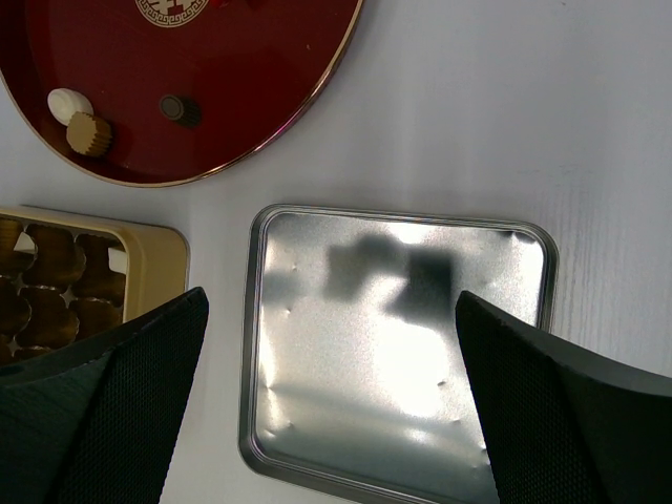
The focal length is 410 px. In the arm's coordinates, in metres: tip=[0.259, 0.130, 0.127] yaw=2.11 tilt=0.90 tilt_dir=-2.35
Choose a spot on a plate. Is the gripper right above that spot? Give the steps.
Plate: at (253, 60)
Where the gripper would land: (387, 278)
Error right in the picture ~ -0.088 m
Error up in the picture ~ 0.143 m
Picture right, in the arm's axes = (cos(yaw), sin(yaw)) = (cos(2.11), sin(2.11)) = (-0.513, 0.858)
Picture up, in the arm's axes = (-sin(yaw), cos(yaw)) = (-0.858, -0.513)
Move = error right * picture right + error up * picture up = -0.088 * (-0.513, 0.858) + 0.143 * (-0.858, -0.513) = (-0.078, -0.149) m
Target = tip + move = (0.259, 0.130) + (-0.078, -0.149) = (0.181, -0.019) m
Length of the move = sqrt((-0.078)**2 + (-0.149)**2) = 0.168 m
Lined up (within 0.02 m)? 0.168 >= 0.02, so no
